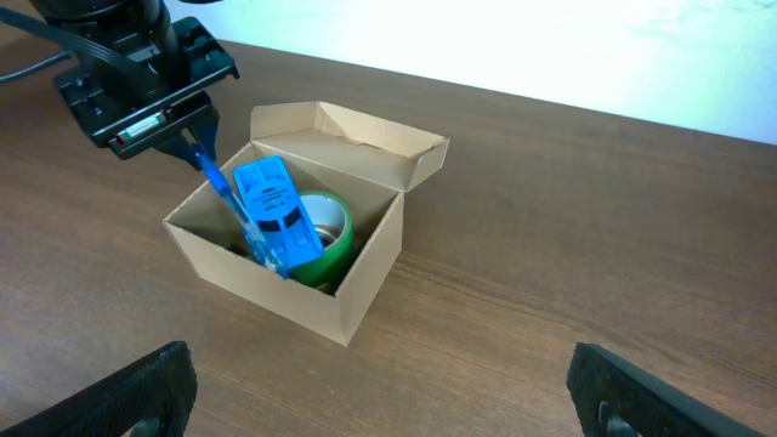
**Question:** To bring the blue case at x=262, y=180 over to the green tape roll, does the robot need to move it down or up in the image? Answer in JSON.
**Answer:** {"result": "down"}

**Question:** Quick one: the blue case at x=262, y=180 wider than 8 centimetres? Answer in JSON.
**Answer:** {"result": false}

